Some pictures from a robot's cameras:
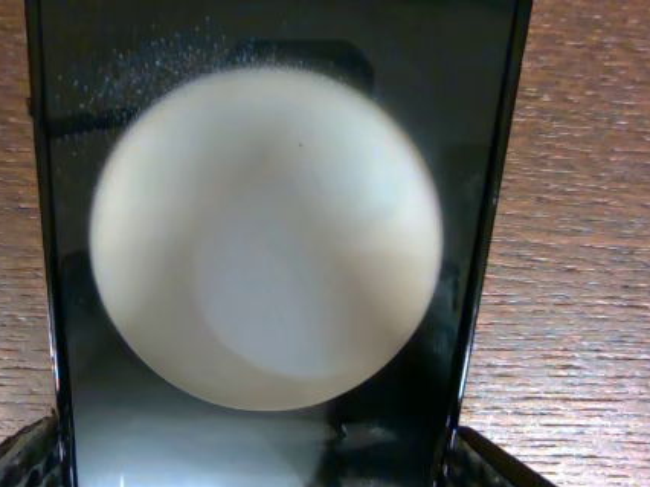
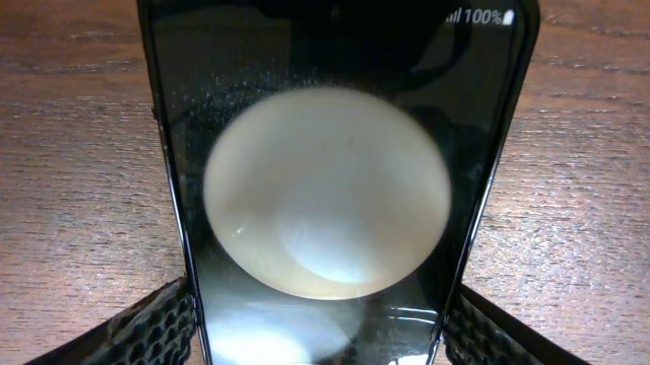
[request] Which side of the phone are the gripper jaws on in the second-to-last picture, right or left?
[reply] right
